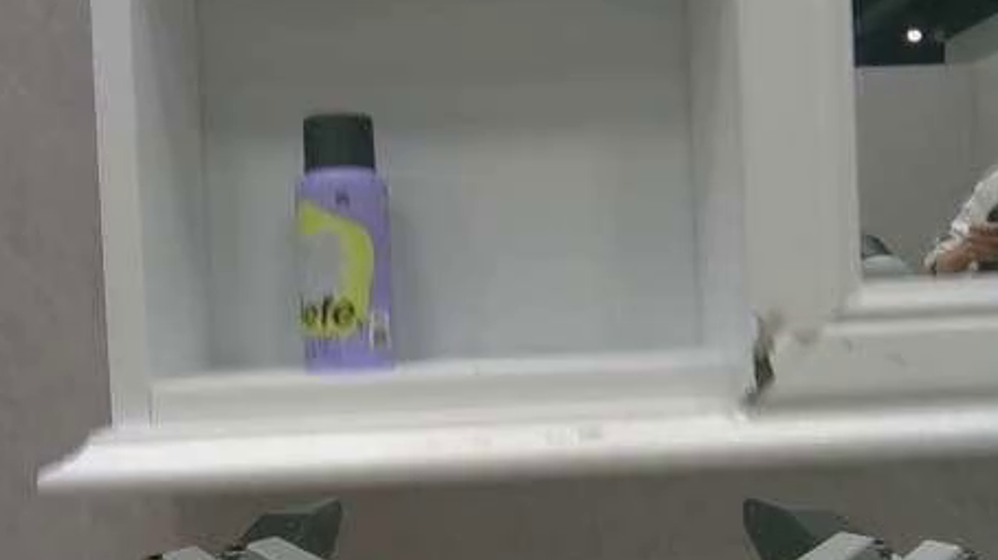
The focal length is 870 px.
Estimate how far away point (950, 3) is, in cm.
43.5
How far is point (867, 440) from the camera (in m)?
0.325
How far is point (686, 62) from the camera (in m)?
0.453
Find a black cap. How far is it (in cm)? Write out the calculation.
Location: (337, 139)
Edge pixels: (303, 142), (371, 140)
Size in the image = sqrt((371 - 303)^2 + (142 - 140)^2) = 68 px
True size ≈ 3.1 cm
Depth = focal length * true size / size in the image = 870 * 3.1 / 68 = 39.7 cm
